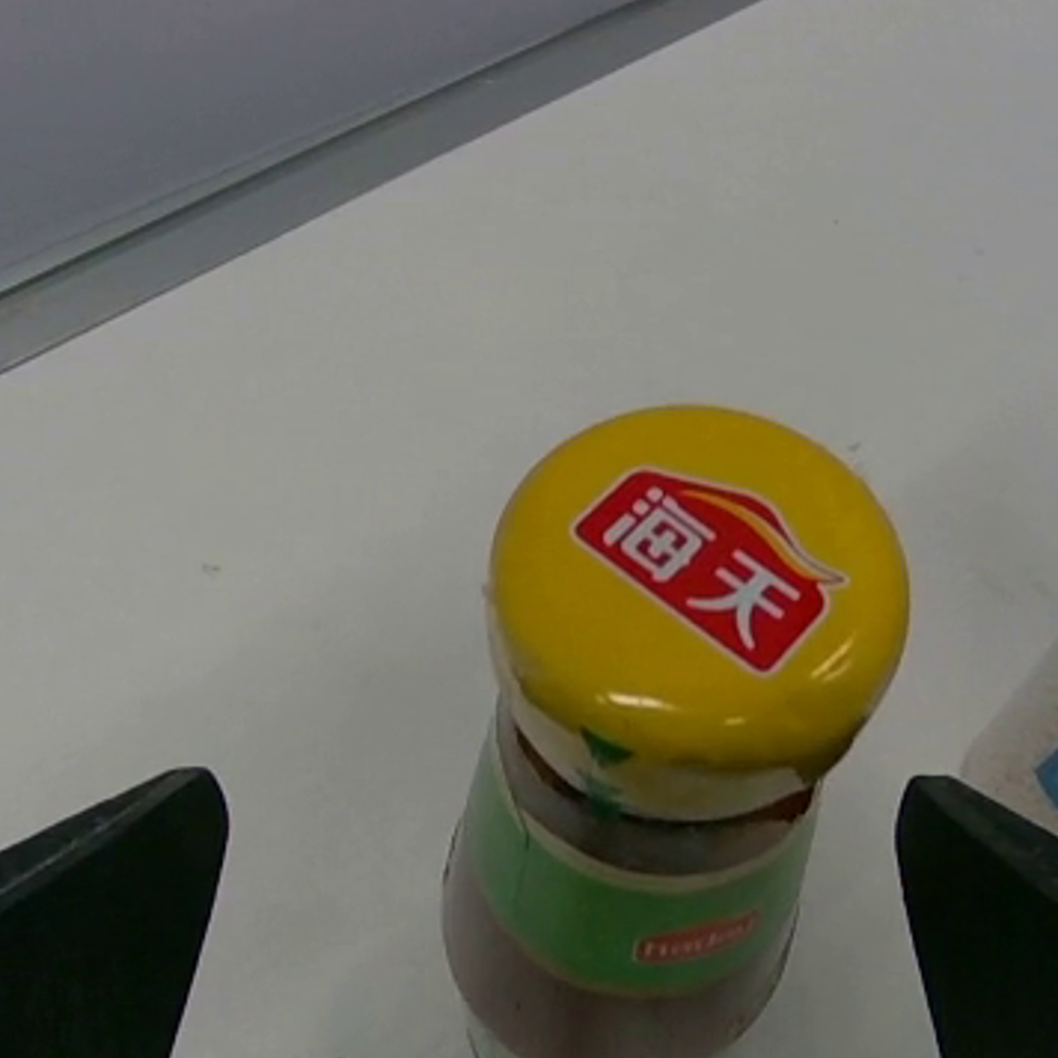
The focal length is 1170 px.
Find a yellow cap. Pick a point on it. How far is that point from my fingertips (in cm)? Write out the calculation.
Where the fingertips would meet: at (560, 799), depth ≈ 14.9 cm
Yellow cap: at (696, 575), depth ≈ 8.4 cm
Ahead = object depth - fingertip depth = 8.4 - 14.9 = -6.5 cm
Right of the fingertips ≈ 1.2 cm
Down from the fingertips ≈ -2.4 cm
Total distance = √(ahead² + right² + down²) = √((-6.5)² + 1.2² + (-2.4)²) = 7.0 cm
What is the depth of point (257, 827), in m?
0.266
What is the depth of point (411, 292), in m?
0.343
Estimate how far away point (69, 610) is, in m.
0.289
